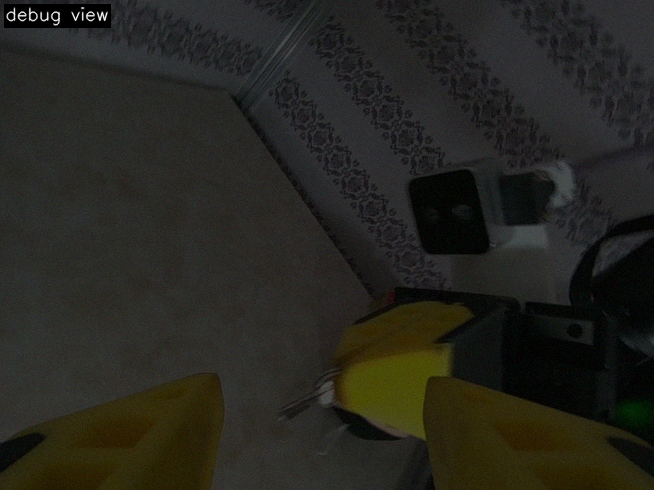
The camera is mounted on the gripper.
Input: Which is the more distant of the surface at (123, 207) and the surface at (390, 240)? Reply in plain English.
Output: The surface at (390, 240) sits farther back.
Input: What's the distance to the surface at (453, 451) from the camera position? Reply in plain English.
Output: About 76mm from the camera.
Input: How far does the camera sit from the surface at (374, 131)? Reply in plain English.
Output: It's about 746mm away.
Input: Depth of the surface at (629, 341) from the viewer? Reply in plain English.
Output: It's roughly 201mm from the lens.
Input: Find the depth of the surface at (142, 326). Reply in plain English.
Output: 396mm or so.
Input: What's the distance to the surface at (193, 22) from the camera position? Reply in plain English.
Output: That's 632mm.
